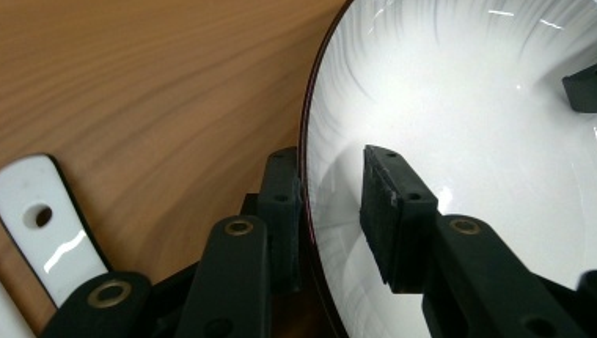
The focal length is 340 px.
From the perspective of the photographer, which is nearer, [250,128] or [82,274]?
[82,274]

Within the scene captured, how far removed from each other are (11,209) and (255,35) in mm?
94

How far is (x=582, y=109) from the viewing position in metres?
0.14

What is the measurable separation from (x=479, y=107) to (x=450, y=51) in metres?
0.03

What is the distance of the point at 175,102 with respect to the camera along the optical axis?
0.12m

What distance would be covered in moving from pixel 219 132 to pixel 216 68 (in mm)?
25

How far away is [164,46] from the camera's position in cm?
12.1

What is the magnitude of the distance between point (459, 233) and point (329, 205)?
0.04 metres

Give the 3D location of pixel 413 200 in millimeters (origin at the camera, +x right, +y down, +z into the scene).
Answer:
(25, 7, 74)

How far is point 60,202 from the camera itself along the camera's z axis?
91 mm

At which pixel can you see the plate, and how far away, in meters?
(479, 145), 0.132 meters

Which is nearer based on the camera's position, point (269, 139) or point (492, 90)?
point (269, 139)

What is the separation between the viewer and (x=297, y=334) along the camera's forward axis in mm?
105

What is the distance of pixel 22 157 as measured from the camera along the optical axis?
100mm

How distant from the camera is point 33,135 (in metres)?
0.10

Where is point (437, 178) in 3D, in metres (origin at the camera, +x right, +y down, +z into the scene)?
(0.050, 0.003, 0.121)

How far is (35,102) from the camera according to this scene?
0.345ft

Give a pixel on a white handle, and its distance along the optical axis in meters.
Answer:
(47,230), 0.088 meters

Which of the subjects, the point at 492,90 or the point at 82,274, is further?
the point at 492,90
